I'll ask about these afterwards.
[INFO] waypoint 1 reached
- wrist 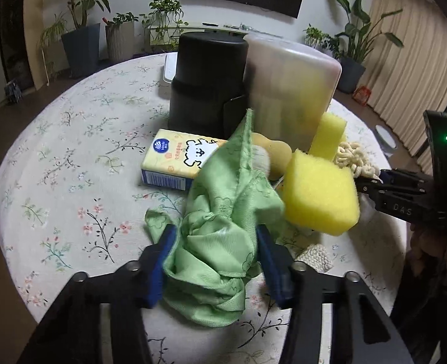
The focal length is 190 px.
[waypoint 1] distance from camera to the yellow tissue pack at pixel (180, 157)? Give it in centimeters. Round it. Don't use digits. Fifteen centimetres.
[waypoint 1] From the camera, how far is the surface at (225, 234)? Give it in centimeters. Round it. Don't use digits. Nine centimetres.
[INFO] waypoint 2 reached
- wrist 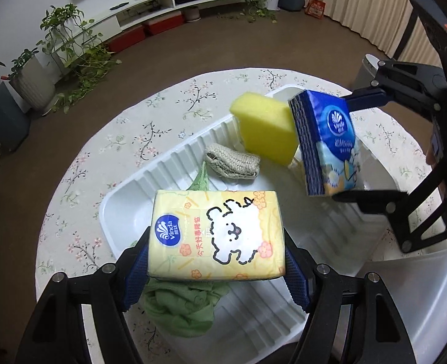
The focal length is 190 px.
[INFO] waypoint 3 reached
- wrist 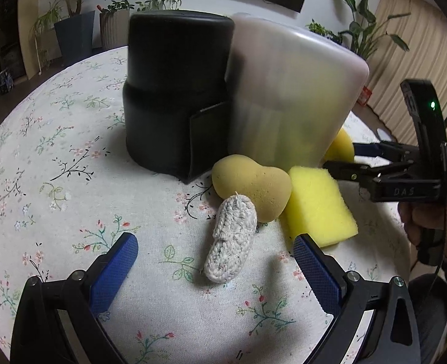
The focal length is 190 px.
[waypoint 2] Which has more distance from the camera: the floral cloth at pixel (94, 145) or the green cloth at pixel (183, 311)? The floral cloth.
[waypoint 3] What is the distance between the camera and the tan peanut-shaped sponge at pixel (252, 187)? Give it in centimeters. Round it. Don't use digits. Twelve centimetres.
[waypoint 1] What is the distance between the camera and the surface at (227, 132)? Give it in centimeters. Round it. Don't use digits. Nineteen centimetres.
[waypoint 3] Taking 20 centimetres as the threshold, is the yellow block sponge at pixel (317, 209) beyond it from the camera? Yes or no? No.
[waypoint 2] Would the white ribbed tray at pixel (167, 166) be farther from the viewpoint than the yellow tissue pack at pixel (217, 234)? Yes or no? Yes.
